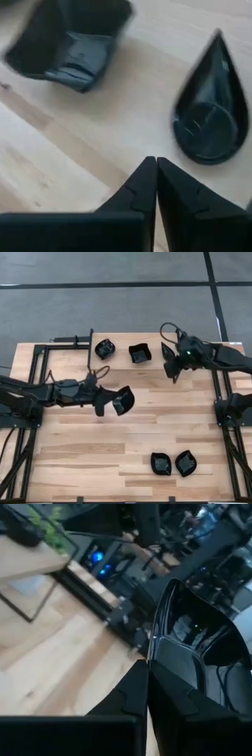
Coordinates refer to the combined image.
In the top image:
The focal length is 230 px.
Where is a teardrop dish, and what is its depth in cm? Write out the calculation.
Location: (211, 115)
Endpoints: (185, 85), (248, 116)
Size in pixels = sqrt((248 - 185)^2 + (116 - 85)^2) = 70 px
True size: about 4.8 cm
Depth = focal length * true size / size in pixels = 230 * 4.8 / 70 = 15.8 cm
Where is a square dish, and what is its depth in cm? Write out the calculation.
Location: (68, 38)
Endpoints: (30, 17), (112, 54)
Size in pixels = sqrt((112 - 30)^2 + (54 - 17)^2) = 90 px
True size: about 8.0 cm
Depth = focal length * true size / size in pixels = 230 * 8.0 / 90 = 20.4 cm
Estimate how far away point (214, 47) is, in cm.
16.5
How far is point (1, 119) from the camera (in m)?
0.392
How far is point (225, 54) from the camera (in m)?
0.159
